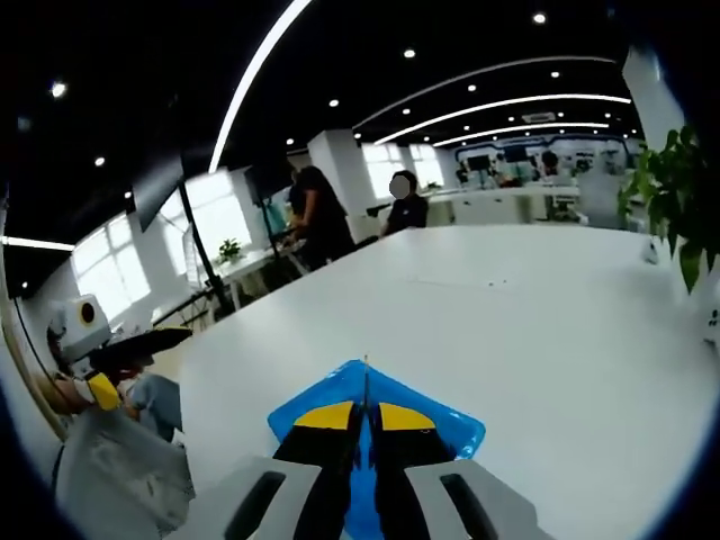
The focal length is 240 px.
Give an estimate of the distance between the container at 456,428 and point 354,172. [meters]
4.251
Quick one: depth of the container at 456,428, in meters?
0.154
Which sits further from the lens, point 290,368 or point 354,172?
point 354,172
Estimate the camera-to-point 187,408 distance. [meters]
0.298
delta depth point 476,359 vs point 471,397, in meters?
0.052
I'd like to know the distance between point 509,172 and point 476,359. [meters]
5.272
